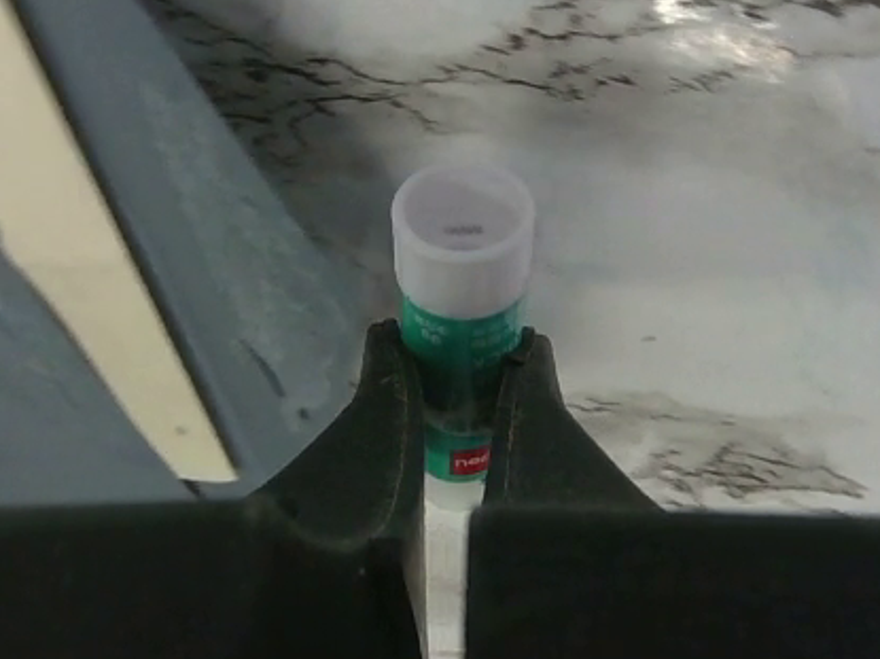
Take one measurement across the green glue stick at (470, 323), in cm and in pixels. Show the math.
True size ≈ 1.8 cm
Edges: (401, 323), (522, 323)
Size in the image = 522 − 401 = 121 px
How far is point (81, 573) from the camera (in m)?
0.03
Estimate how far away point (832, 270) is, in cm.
16.0
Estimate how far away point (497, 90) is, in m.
0.14
